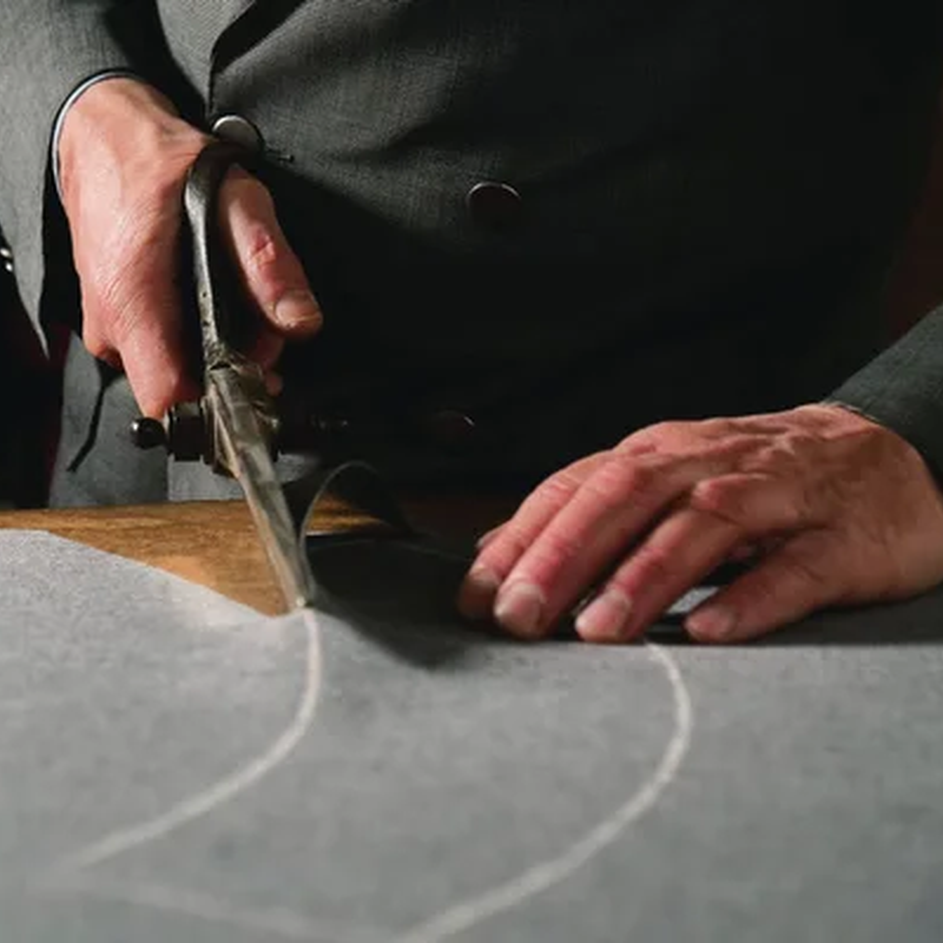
[request] Not the pixel distance, the real one: how far is the scissor blade at [260, 484] from the scissors at [229, 385] in centimetres? A rough figure will do. Write numbers in words.
[reply] Seven centimetres.
[request] How far away from the viewer does the scissor blade at [260, 484] sit in centimetres? A rough figure will do. Write numbers in words.
[reply] Eighty-five centimetres.
